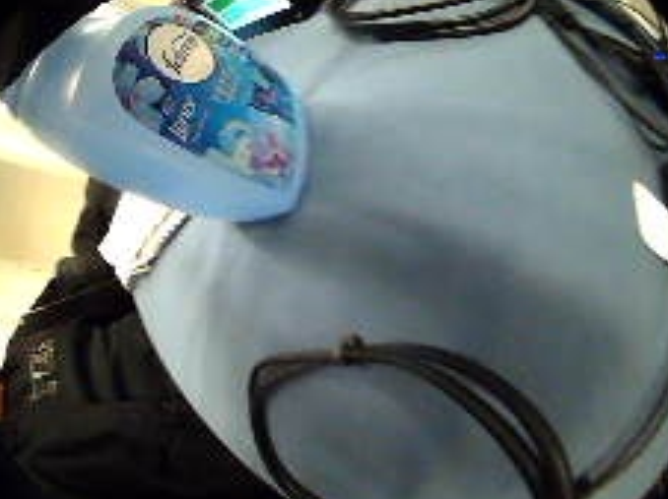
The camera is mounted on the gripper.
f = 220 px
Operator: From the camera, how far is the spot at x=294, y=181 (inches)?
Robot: It's about 4.6 in away.
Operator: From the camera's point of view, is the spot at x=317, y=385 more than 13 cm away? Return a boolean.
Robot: False
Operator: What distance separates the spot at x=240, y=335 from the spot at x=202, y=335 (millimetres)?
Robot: Just about 50 mm.
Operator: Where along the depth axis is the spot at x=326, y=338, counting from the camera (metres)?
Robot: 0.098 m, roughly.
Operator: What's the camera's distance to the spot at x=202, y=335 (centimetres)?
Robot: That's 14.8 cm.
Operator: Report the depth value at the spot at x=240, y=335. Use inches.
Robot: 5.0 in or so.
